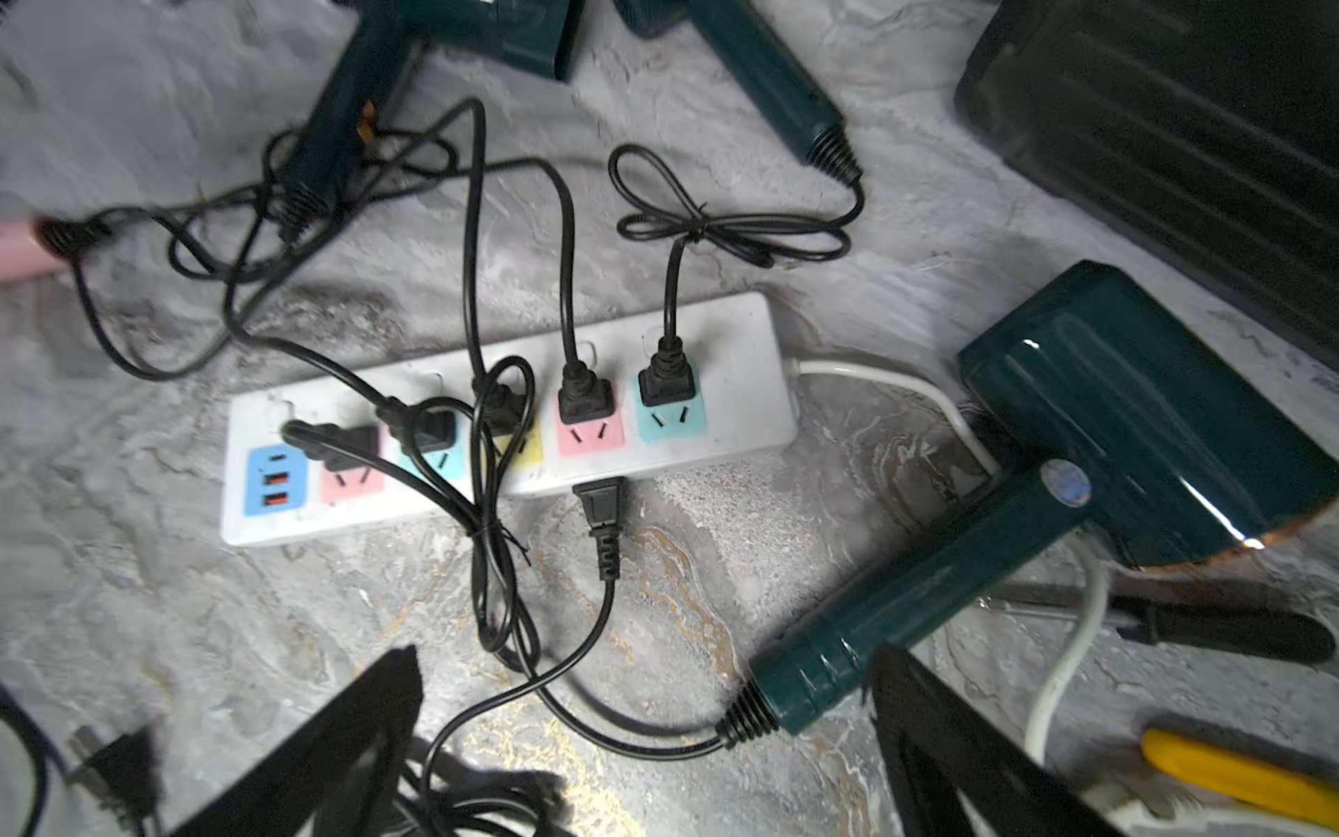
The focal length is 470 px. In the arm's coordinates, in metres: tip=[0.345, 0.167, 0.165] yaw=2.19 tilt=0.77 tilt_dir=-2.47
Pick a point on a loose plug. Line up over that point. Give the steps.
Loose plug: at (601, 508)
Spot straight below the gripper: (676, 611)
Error right in the image: about -0.037 m
Error up in the image: about 0.046 m
Image right, in the arm's axes = (cos(yaw), sin(yaw)) = (cos(2.19), sin(2.19)) = (-0.580, 0.814)
Image up, in the arm's axes = (-sin(yaw), cos(yaw)) = (-0.814, -0.580)
Move = error right * image right + error up * image up = -0.037 * (-0.580, 0.814) + 0.046 * (-0.814, -0.580) = (-0.016, -0.057) m
New position = tip + move = (0.345, 0.167) + (-0.016, -0.057) = (0.329, 0.110) m
Distance to move = sqrt((-0.016)^2 + (-0.057)^2) = 0.059 m
Lined up before moving (within 0.02 m)? 0.059 >= 0.02, so no
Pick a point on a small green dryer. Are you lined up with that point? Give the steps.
Small green dryer: at (1130, 420)
Spot straight below the gripper: (676, 611)
Error right in the image: about 0.180 m
Error up in the image: about 0.072 m
Image right, in the arm's axes = (cos(yaw), sin(yaw)) = (cos(2.19), sin(2.19)) = (-0.580, 0.814)
Image up, in the arm's axes = (-sin(yaw), cos(yaw)) = (-0.814, -0.580)
Move = error right * image right + error up * image up = 0.180 * (-0.580, 0.814) + 0.072 * (-0.814, -0.580) = (-0.163, 0.105) m
New position = tip + move = (0.345, 0.167) + (-0.163, 0.105) = (0.182, 0.272) m
Distance to move = sqrt((-0.163)^2 + 0.105^2) = 0.194 m
Lined up (within 0.02 m)? 0.194 >= 0.02, so no
